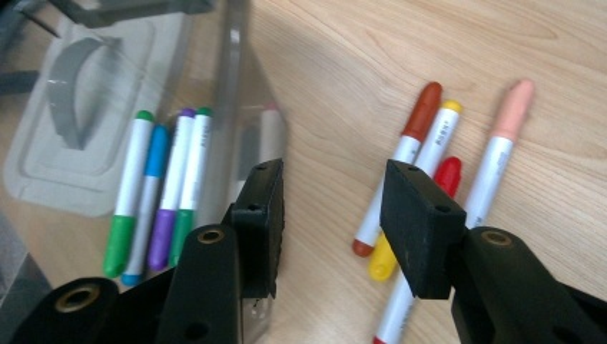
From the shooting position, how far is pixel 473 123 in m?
0.22

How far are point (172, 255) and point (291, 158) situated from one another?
0.391 ft

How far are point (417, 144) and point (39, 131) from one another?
1.242 ft

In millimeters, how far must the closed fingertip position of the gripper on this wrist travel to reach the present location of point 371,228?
110

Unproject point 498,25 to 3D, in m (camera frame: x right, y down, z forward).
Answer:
(0.150, -0.112, 0.236)

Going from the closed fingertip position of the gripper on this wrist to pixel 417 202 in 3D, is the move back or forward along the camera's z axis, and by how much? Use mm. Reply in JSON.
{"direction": "back", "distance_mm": 34}

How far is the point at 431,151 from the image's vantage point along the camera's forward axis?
0.698ft

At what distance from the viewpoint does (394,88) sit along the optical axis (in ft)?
0.81

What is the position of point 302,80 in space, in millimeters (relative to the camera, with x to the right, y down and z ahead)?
(0, -78, 269)

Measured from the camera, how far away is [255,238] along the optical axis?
0.247ft

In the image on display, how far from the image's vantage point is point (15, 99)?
36.0 centimetres

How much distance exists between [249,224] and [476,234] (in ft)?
0.17

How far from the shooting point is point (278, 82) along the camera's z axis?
27.4cm

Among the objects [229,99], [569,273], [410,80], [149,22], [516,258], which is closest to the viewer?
[516,258]

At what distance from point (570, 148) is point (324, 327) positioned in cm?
20.5

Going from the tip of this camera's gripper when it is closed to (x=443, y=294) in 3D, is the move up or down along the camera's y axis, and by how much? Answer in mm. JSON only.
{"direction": "down", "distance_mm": 24}

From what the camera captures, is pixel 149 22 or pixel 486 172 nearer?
pixel 486 172

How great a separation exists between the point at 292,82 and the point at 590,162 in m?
0.22

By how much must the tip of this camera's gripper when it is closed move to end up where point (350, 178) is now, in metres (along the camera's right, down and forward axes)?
(0.027, -0.001, 0.125)

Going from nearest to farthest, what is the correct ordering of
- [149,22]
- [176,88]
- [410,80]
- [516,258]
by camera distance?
[516,258]
[410,80]
[176,88]
[149,22]

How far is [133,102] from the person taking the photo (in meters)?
0.30

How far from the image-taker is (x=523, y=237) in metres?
0.20

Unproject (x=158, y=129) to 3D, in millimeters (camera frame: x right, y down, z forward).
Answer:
(-128, -37, 274)

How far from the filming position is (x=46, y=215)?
12.03 inches

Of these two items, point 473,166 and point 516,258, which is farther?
point 473,166

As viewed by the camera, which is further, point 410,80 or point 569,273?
point 410,80

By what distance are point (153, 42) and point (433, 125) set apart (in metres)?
0.28
